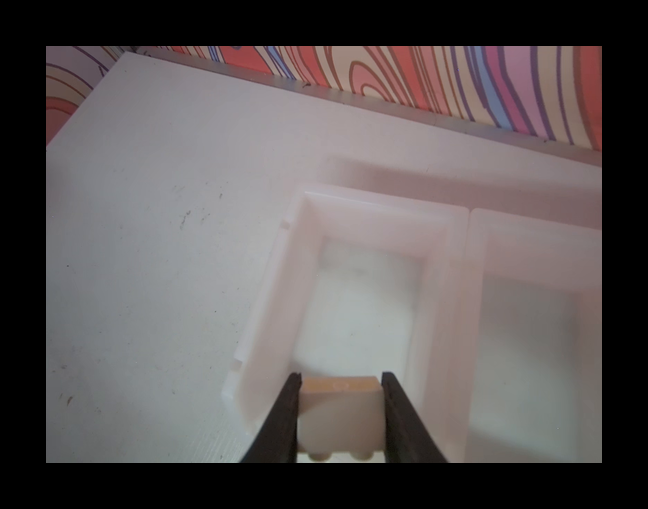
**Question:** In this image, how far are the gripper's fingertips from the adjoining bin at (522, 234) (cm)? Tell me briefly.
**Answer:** The gap is 13.5 cm.

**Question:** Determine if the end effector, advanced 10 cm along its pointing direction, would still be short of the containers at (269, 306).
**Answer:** nope

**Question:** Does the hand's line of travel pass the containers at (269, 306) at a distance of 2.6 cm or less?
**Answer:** nope

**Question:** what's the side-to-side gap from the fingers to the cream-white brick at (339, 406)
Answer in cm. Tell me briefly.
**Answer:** It's 0.2 cm right.

